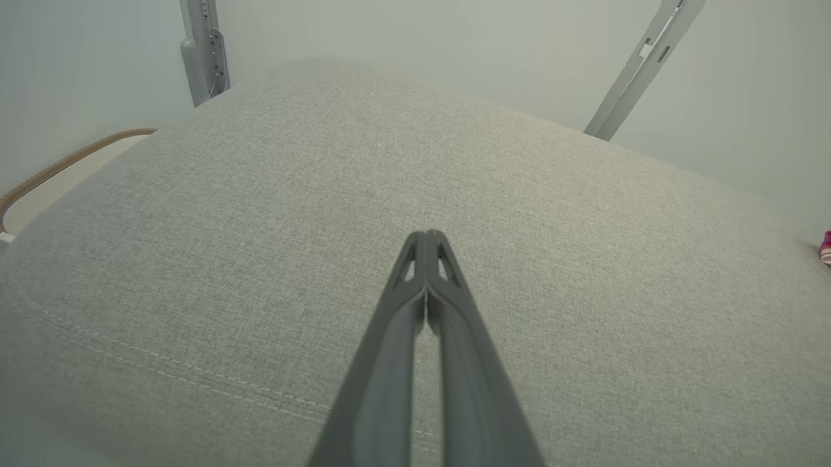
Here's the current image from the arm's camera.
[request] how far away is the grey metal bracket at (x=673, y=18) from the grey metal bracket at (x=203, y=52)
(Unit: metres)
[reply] 1.063
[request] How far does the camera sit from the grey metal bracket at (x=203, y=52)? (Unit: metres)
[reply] 0.766
